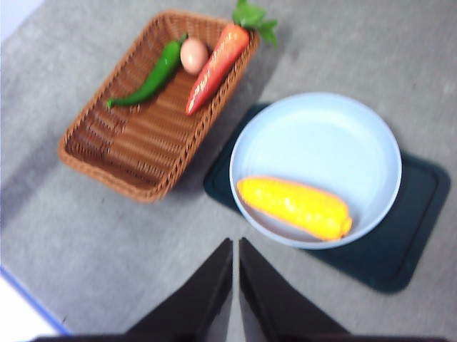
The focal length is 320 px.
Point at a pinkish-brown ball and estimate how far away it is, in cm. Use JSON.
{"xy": [193, 55], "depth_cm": 49.7}
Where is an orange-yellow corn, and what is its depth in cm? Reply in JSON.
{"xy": [295, 206], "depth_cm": 35.3}
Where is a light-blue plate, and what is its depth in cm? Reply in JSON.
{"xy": [335, 135], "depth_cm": 42.2}
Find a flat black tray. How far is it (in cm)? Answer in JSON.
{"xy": [400, 249], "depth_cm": 35.0}
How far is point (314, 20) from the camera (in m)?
0.535
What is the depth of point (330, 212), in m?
0.340
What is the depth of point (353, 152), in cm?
40.6
